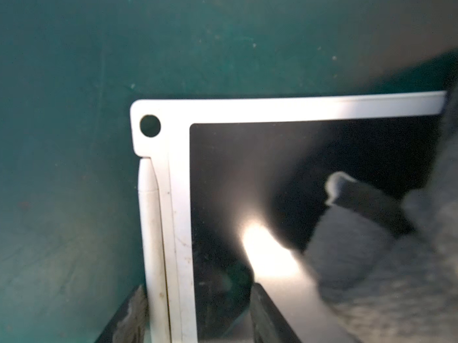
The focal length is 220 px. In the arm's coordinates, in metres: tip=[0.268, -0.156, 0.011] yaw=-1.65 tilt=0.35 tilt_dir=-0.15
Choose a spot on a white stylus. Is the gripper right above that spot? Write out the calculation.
White stylus: at (149, 222)
Spot straight below the gripper: (197, 287)
Offset right in the image ≈ -0.020 m
Offset up in the image ≈ 0.028 m
Image right, in the arm's axes = (cos(yaw), sin(yaw)) = (cos(-1.65), sin(-1.65)) = (-0.079, -0.997)
Image up, in the arm's axes = (-sin(yaw), cos(yaw)) = (0.997, -0.079)
Move = offset right × image right + offset up × image up = -0.020 × (-0.079, -0.997) + 0.028 × (0.997, -0.079) = (0.029, 0.018) m
Target = tip + move = (0.268, -0.156) + (0.029, 0.018) = (0.297, -0.138) m
Distance to move = √(0.029² + 0.018²) = 0.034 m
Lined up (within 0.02 m)? 0.034 ≥ 0.02, so no
